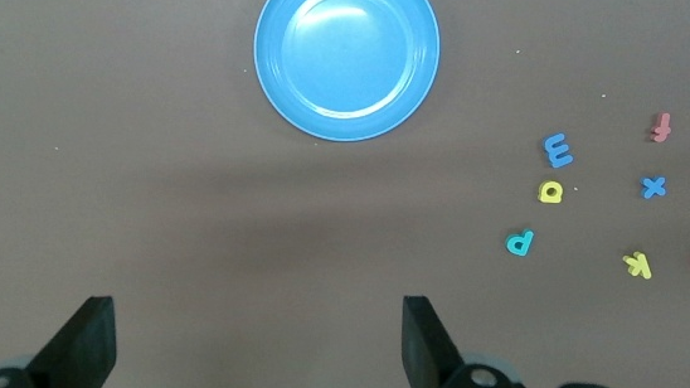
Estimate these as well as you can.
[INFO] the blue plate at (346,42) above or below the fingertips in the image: above
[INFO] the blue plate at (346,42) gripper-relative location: 7.1 centimetres to the right, 11.7 centimetres up and 38.3 centimetres forward
